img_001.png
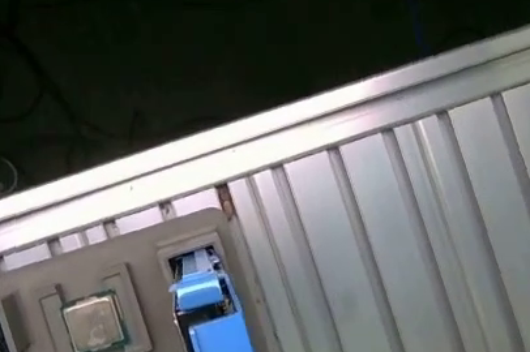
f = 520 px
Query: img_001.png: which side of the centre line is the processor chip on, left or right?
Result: left
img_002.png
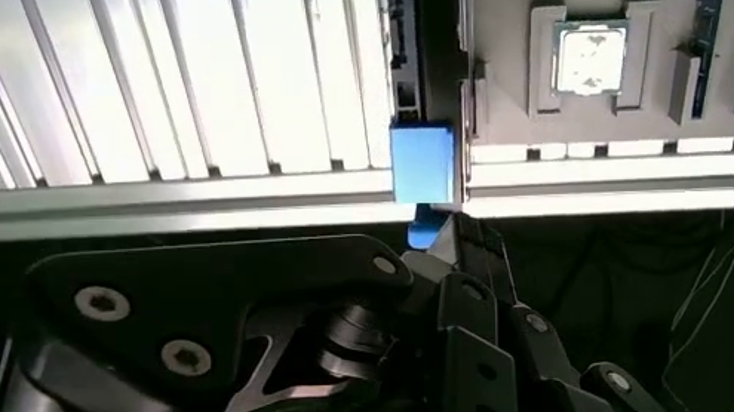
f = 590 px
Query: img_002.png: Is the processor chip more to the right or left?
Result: right
